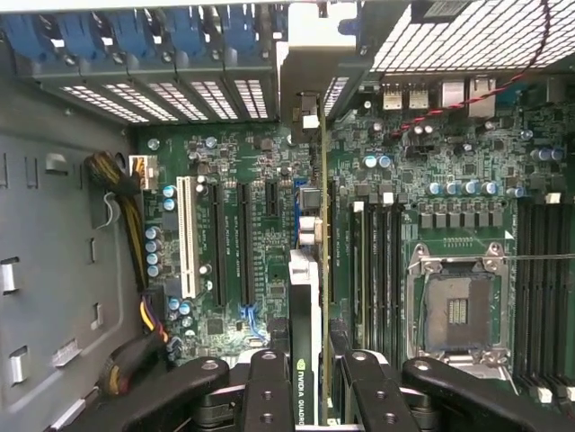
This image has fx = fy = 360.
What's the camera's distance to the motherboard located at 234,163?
258 mm
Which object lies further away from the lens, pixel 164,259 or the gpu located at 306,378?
Pixel 164,259
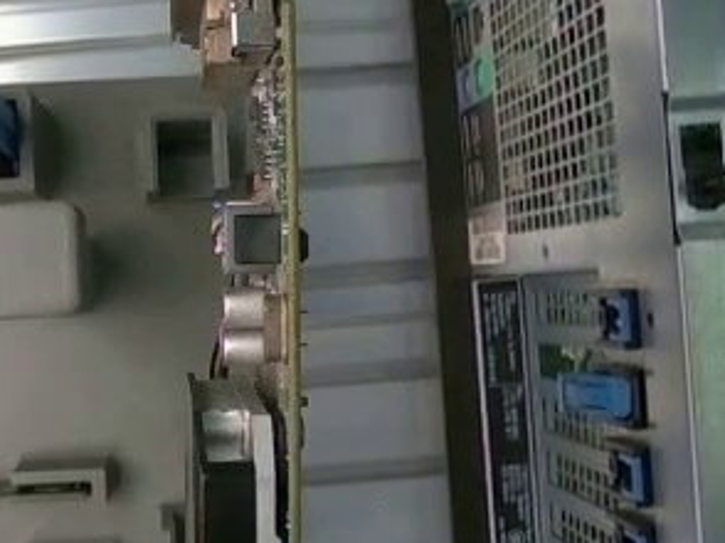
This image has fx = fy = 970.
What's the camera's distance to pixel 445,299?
388 mm
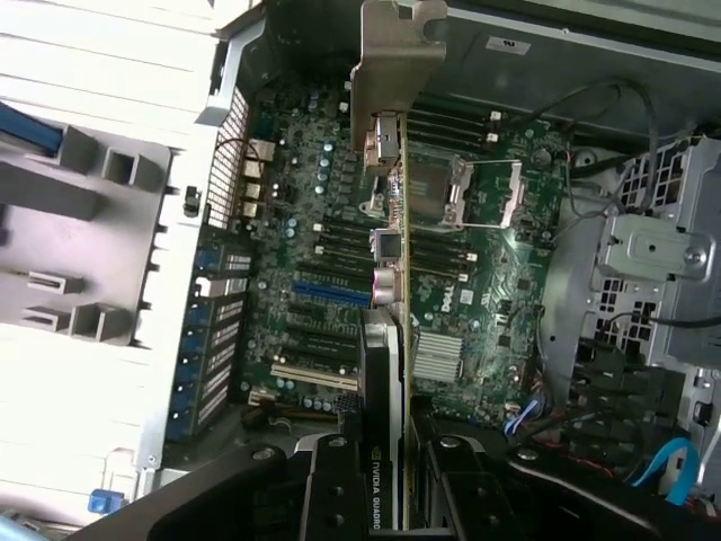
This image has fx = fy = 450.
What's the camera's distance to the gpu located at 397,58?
117 mm
